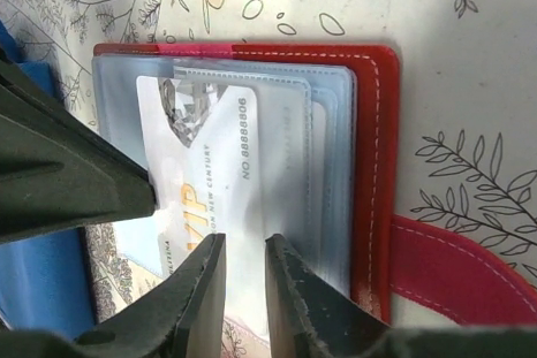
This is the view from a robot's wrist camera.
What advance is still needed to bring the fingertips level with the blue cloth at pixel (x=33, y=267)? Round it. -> about 0.08 meters
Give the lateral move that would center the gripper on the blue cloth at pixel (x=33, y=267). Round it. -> left: 0.13 meters
